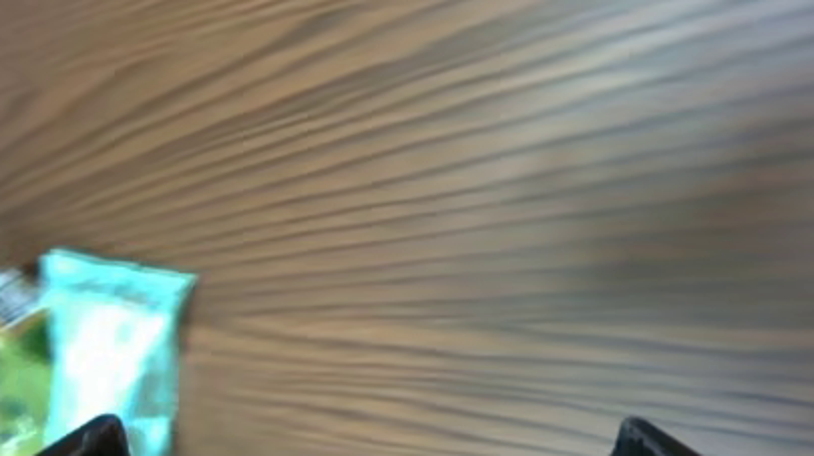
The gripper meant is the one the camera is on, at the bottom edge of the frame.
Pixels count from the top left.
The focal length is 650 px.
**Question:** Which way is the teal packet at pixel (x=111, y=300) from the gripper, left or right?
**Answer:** Left.

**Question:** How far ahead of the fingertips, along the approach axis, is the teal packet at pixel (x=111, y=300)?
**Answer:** 188 mm.

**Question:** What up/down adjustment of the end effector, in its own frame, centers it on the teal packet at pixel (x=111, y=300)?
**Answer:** 92 mm down.

